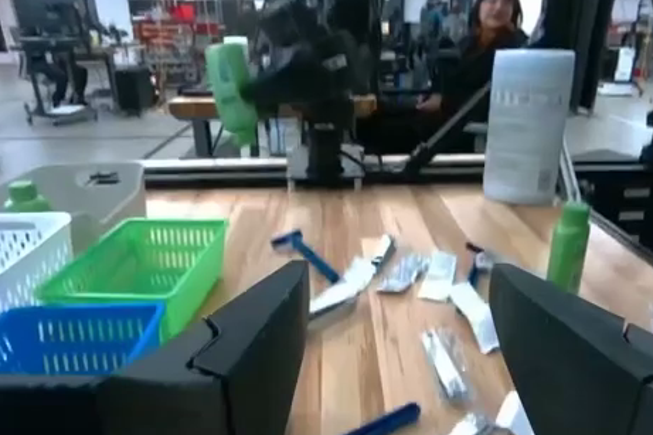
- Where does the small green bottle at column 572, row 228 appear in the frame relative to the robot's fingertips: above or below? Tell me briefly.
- In the frame, the small green bottle at column 572, row 228 is above the robot's fingertips.
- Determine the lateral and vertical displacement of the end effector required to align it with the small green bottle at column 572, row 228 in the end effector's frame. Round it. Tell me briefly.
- Move 17 centimeters right and 10 centimeters down.
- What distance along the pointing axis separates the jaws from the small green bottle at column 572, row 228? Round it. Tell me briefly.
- 27 centimeters.
